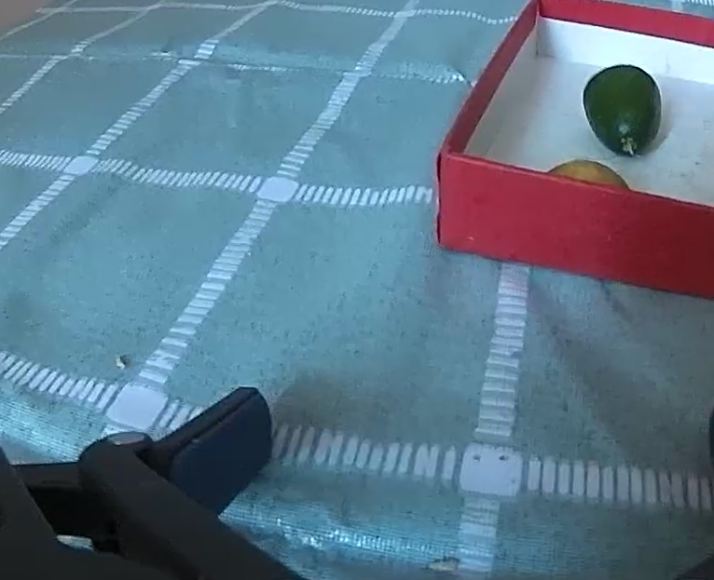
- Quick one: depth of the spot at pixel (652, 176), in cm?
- Close to 24 cm.
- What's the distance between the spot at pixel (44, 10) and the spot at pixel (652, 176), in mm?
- Straight line: 449 mm.
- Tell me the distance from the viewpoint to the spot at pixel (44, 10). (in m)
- Roughly 0.46 m from the viewpoint.
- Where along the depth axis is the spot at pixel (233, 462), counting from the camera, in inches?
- Depth: 5 in.
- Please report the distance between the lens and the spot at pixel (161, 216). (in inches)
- 9 in.
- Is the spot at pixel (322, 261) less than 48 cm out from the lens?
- Yes
